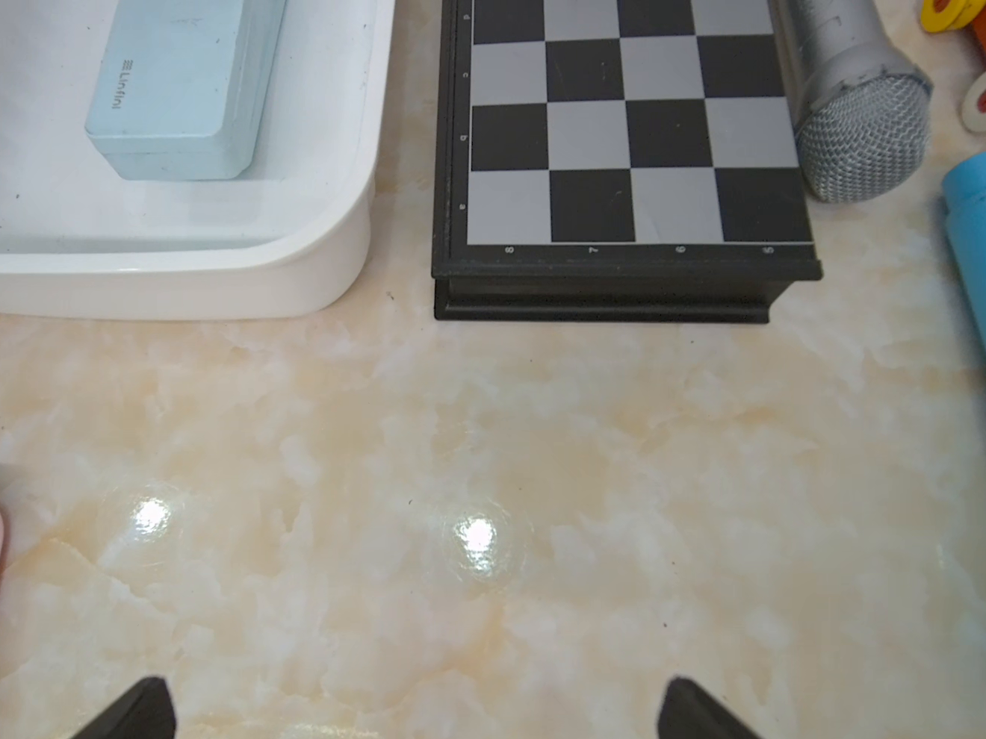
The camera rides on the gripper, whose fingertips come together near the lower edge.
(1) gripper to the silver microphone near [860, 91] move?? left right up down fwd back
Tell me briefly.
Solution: Estimate: 19.1cm right, 11.4cm up and 19.7cm forward.
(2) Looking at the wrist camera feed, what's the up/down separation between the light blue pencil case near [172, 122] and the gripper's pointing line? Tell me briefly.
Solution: Should be 10.3cm up.
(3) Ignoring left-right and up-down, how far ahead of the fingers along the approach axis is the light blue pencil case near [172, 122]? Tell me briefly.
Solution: 19.4cm ahead.
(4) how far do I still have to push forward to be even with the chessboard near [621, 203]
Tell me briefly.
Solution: Something like 17.8cm.
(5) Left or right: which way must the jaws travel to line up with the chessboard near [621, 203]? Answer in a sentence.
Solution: Pretty sure it's right.
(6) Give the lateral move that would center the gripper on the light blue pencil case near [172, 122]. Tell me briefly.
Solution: 11.2cm left, roughly.
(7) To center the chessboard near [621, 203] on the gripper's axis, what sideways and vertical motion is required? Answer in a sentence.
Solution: Move the gripper 8.7cm right and 7.3cm up.
